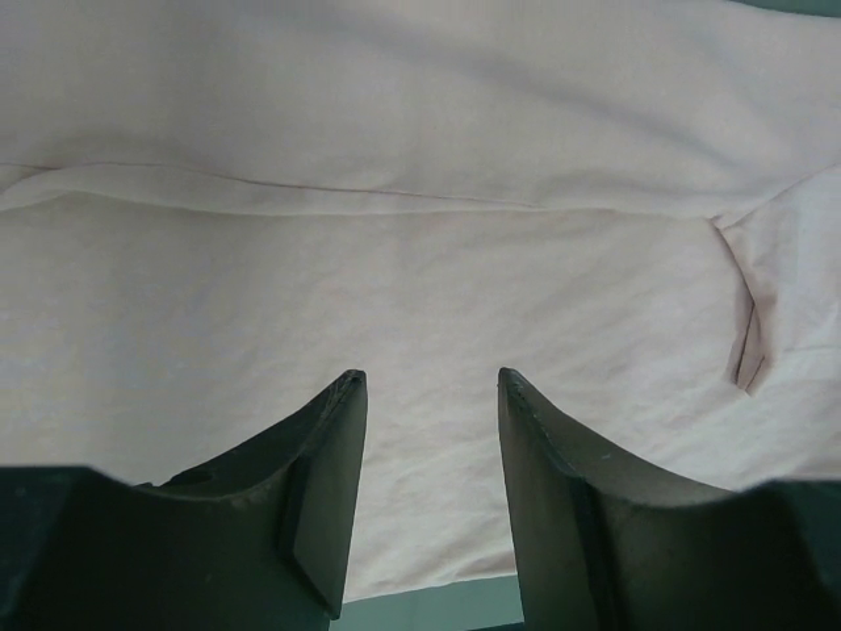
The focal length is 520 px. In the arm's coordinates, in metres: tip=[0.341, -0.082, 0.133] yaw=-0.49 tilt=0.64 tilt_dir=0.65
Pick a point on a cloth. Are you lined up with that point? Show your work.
Cloth: pixel (580, 193)
Where the gripper would land, going straight down: (363, 290)
Gap right in the picture ≈ 0.116 m
Gap up in the picture ≈ 0.045 m
Picture right, in the arm's axes = (cos(yaw), sin(yaw)) = (cos(-0.49), sin(-0.49)) = (0.882, -0.471)
Picture up, in the arm's axes = (-sin(yaw), cos(yaw)) = (0.471, 0.882)
Move = gap right * picture right + gap up * picture up = 0.116 * (0.882, -0.471) + 0.045 * (0.471, 0.882) = (0.124, -0.015) m
New position = tip + move = (0.341, -0.082) + (0.124, -0.015) = (0.465, -0.097) m
Distance to move = sqrt(0.124^2 + (-0.015)^2) = 0.125 m
Lined up (within 0.02 m)? 0.125 >= 0.02, so no
